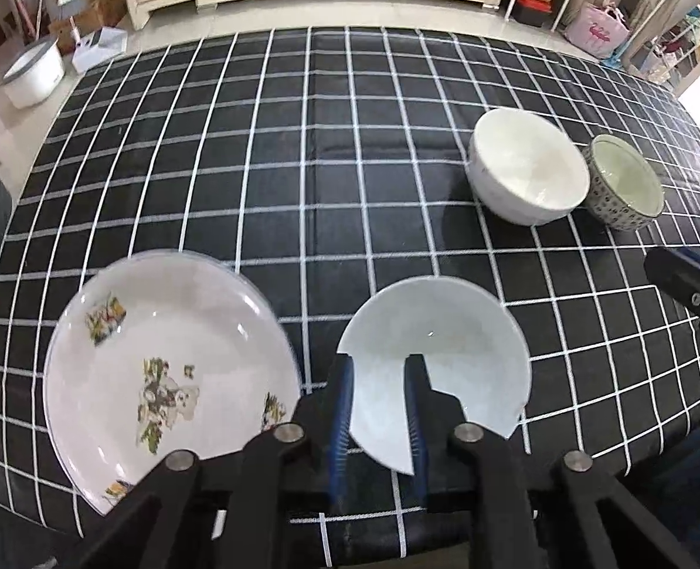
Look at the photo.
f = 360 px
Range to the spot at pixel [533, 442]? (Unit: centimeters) around 22.4 centimeters
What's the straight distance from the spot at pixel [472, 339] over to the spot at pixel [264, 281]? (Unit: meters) around 0.154 meters
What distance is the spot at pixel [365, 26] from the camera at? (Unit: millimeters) around 407 millimeters
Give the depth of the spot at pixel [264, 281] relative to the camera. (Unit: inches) around 10.3 inches
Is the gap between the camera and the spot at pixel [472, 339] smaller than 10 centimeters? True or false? false
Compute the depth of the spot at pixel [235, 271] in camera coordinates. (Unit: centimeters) around 26.5 centimeters
